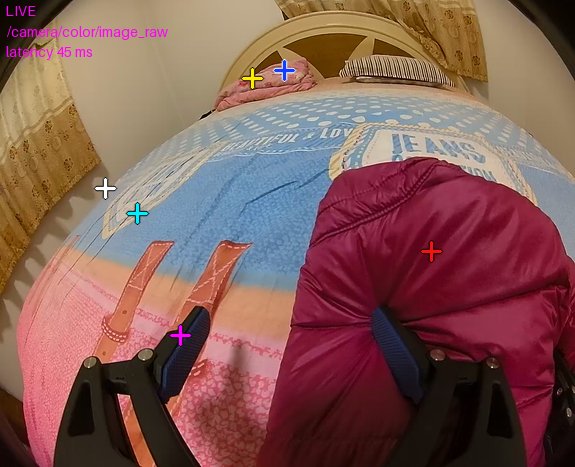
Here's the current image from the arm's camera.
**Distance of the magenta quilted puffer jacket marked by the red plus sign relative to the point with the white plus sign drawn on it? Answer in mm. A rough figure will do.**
1810

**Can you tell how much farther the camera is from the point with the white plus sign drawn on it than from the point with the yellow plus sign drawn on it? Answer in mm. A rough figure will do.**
188

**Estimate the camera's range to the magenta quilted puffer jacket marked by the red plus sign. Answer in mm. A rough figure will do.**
88

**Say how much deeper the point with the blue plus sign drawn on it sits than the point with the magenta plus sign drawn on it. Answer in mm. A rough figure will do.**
926

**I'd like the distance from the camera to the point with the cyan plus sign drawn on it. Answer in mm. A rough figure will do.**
339

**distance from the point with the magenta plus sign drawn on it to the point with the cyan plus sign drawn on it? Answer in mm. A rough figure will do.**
365

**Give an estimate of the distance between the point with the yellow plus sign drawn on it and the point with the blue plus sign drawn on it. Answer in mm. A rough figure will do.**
215

